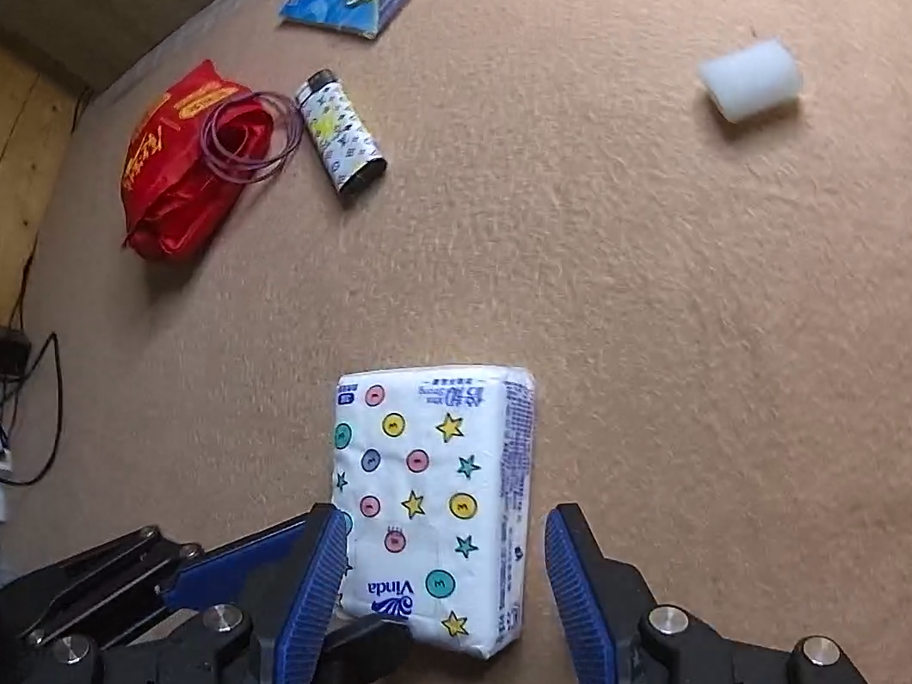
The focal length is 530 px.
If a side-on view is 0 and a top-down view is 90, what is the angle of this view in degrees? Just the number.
57

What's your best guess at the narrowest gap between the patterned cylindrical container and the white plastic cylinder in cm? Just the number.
11.8

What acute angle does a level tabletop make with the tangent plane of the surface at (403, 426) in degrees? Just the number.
2

